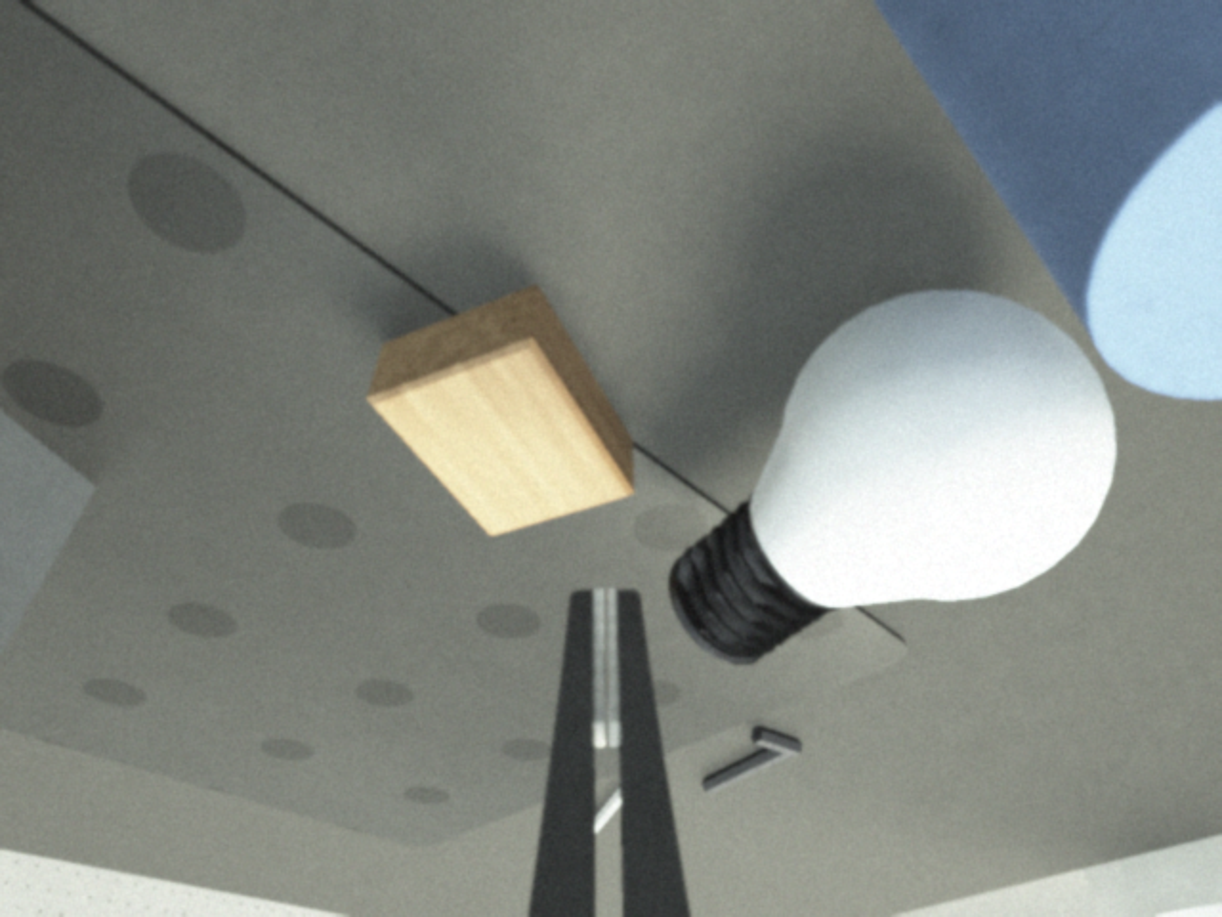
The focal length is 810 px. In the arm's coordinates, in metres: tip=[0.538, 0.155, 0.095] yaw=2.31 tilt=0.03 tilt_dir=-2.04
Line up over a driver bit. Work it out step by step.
Driver bit: pixel (608, 809)
Going straight down, the gripper lands at: (605, 470)
Gap right in the image ≈ 0.000 m
Gap up in the image ≈ -0.204 m
Image right, in the arm's axes = (cos(yaw), sin(yaw)) = (cos(2.31), sin(2.31)) = (-0.674, 0.739)
Image up, in the arm's axes = (-sin(yaw), cos(yaw)) = (-0.739, -0.674)
Move = gap right × image right + gap up × image up = 0.000 × (-0.674, 0.739) + (-0.204) × (-0.739, -0.674) = (0.151, 0.137) m
New position = tip + move = (0.538, 0.155) + (0.151, 0.137) = (0.689, 0.292) m
Distance to move = √(0.151² + 0.137²) = 0.204 m
Already lined up (within 0.02 m)? 0.204 ≥ 0.02, so no
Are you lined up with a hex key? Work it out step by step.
Hex key: pixel (755, 759)
Going straight down, the gripper lands at: (605, 470)
Gap right in the image ≈ 0.048 m
Gap up in the image ≈ -0.161 m
Image right, in the arm's axes = (cos(yaw), sin(yaw)) = (cos(2.31), sin(2.31)) = (-0.674, 0.739)
Image up, in the arm's axes = (-sin(yaw), cos(yaw)) = (-0.739, -0.674)
Move = gap right × image right + gap up × image up = 0.048 × (-0.674, 0.739) + (-0.161) × (-0.739, -0.674) = (0.087, 0.144) m
New position = tip + move = (0.538, 0.155) + (0.087, 0.144) = (0.625, 0.299) m
Distance to move = √(0.087² + 0.144²) = 0.168 m
Lined up (within 0.02 m)? 0.168 ≥ 0.02, so no
